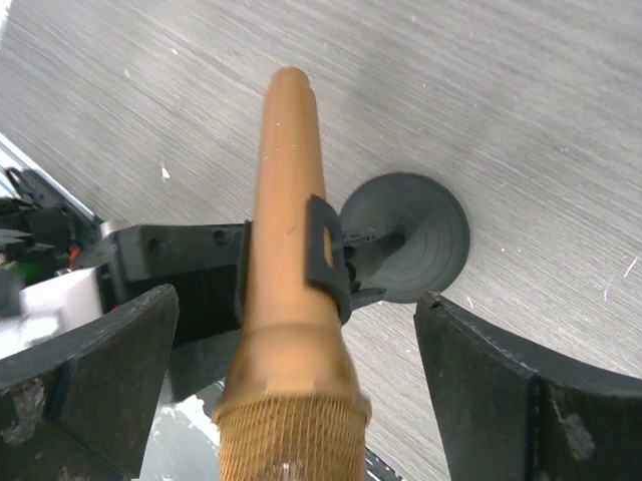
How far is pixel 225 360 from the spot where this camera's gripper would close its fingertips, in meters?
0.062

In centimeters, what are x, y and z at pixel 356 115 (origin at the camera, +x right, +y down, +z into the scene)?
(3.1, -10.9, 38.0)

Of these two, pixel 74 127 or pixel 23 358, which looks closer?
pixel 23 358

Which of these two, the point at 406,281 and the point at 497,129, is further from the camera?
the point at 406,281

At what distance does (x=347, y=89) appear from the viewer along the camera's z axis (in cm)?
38.0

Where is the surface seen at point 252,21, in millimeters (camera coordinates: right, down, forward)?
(-65, -206, 406)

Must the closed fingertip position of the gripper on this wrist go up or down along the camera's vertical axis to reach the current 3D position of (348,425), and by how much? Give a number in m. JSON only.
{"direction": "down", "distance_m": 0.031}

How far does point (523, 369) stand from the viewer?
0.265ft

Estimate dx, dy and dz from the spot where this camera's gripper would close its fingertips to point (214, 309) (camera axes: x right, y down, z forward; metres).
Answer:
(-0.040, 0.012, 0.049)

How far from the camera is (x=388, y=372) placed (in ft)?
1.307

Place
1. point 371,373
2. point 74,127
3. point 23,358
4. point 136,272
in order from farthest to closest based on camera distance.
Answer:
point 74,127, point 371,373, point 136,272, point 23,358

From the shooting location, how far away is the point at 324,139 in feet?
1.292

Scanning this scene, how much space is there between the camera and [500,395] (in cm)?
8.8

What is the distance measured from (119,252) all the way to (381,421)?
31.8 cm

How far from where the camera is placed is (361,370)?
0.408 m

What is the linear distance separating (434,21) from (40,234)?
1.489 feet

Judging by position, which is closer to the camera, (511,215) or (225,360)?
(225,360)

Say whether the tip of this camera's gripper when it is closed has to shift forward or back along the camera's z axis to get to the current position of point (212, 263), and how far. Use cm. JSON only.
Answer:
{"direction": "forward", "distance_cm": 4.4}

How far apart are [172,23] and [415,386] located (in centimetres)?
43.0

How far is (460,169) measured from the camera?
35.4 centimetres

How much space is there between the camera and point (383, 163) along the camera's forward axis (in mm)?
377

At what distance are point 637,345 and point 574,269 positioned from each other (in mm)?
69

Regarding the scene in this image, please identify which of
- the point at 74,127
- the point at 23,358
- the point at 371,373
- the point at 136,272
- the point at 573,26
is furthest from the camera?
the point at 74,127

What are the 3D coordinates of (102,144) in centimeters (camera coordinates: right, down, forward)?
(-25.6, -11.2, 49.6)

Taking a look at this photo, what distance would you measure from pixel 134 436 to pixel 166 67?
0.426 m

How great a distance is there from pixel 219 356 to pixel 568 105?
30.0 centimetres

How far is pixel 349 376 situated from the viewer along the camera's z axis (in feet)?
0.422
